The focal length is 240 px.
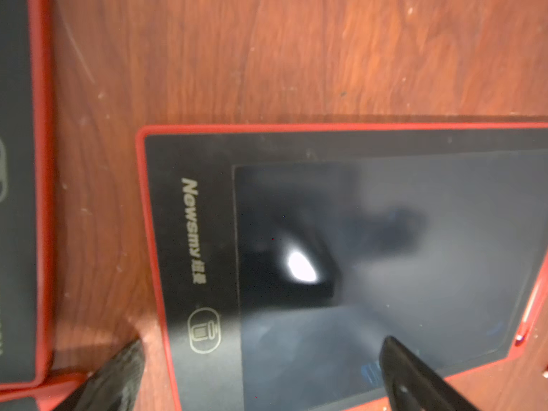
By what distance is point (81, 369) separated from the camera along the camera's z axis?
0.09 metres

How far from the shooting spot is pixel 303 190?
89mm

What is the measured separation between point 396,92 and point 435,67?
0.057 ft

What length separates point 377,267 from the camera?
0.11m

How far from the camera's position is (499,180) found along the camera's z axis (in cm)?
11.6

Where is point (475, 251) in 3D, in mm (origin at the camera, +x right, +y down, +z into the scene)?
(102, 22, 126)

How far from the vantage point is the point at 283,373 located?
11.1 centimetres

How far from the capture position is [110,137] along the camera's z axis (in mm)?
68

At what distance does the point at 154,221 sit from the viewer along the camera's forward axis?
77 millimetres

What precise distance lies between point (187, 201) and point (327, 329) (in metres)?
0.08

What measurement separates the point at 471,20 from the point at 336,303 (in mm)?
114

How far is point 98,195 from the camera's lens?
71 millimetres

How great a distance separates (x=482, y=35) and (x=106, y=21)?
126 millimetres

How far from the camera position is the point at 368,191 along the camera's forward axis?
3.82 inches

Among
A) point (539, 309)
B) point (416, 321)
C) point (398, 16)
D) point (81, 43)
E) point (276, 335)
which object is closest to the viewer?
point (81, 43)

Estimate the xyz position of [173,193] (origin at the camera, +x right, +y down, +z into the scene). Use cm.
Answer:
(-3.2, -0.3, 7.6)

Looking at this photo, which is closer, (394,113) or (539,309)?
(394,113)

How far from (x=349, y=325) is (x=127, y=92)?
123 millimetres

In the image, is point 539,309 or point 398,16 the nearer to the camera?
point 398,16

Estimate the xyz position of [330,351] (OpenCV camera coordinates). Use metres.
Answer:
(0.027, 0.066, 0.116)

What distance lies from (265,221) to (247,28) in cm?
5.7

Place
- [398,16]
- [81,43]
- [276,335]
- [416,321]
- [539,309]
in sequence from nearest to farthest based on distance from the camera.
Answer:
[81,43], [398,16], [276,335], [416,321], [539,309]
